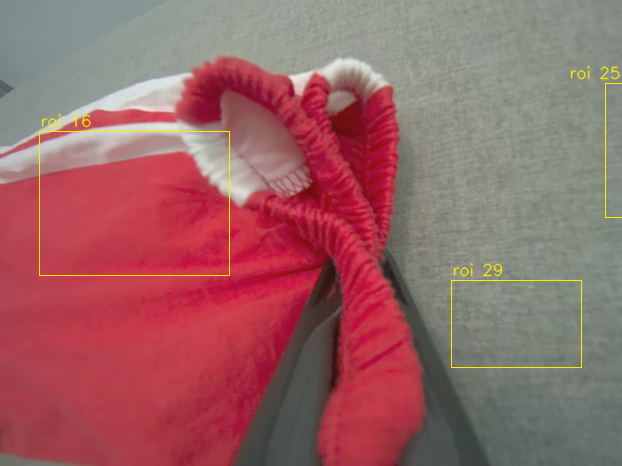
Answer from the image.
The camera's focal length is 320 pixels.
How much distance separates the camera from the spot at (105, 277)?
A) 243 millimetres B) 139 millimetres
B
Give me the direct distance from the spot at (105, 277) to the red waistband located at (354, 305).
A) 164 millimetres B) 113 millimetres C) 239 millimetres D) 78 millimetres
B
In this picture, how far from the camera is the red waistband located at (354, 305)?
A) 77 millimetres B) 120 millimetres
A
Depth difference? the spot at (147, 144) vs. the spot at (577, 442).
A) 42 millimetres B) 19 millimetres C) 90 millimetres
C
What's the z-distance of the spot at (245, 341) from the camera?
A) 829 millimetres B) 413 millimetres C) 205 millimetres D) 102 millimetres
D
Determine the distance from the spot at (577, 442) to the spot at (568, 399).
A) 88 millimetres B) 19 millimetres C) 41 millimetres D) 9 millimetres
D
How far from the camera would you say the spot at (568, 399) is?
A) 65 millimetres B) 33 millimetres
A
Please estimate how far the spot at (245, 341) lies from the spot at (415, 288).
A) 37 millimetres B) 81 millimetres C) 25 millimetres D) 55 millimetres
D
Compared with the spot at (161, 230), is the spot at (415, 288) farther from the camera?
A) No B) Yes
A
